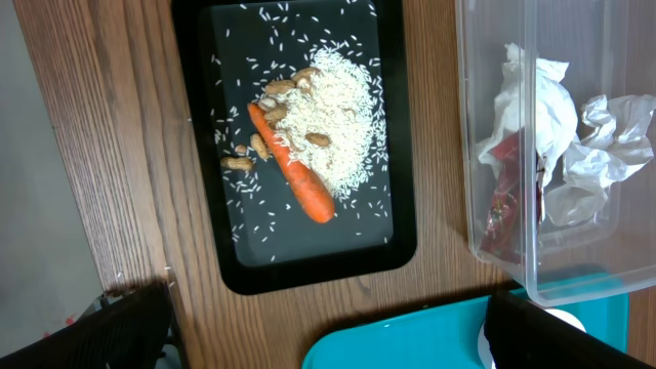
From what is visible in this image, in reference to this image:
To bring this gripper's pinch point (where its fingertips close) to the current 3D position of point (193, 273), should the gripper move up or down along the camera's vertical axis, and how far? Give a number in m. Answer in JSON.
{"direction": "down", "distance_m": 0.053}

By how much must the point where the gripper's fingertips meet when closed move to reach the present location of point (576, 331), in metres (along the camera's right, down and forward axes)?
(0.052, -0.003, -0.027)

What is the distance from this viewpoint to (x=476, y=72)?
32.9cm

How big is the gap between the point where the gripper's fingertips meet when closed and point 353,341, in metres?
0.31

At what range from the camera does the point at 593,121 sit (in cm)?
32.8

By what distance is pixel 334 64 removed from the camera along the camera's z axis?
31.1cm

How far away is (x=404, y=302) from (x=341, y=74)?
25.7 cm

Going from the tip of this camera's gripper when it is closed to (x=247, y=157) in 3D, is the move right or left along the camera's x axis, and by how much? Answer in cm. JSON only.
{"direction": "left", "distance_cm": 7.6}

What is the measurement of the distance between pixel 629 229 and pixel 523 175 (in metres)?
0.23

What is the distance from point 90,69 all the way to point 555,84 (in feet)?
1.39

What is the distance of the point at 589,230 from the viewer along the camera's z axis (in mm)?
388

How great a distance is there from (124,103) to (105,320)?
27.7 centimetres

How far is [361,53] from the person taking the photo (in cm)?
31.5

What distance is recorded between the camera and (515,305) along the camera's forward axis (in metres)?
0.08

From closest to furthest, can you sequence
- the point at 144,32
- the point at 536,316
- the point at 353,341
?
the point at 536,316 < the point at 144,32 < the point at 353,341

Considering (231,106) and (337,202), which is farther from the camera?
(337,202)

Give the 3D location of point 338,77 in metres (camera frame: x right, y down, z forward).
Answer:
(0.008, -0.101, 0.312)

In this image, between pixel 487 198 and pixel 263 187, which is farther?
pixel 487 198

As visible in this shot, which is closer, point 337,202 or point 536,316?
point 536,316

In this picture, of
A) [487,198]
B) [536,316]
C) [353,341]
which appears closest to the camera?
[536,316]

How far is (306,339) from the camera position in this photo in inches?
14.35

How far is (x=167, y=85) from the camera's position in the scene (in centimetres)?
29.3

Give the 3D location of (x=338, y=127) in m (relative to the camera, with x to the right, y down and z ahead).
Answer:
(0.009, -0.055, 0.315)

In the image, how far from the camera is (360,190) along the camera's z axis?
34.0 centimetres

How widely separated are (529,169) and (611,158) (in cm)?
13.0

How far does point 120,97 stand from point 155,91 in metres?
0.03

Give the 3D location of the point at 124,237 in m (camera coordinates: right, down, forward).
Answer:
(-0.193, 0.049, 0.311)
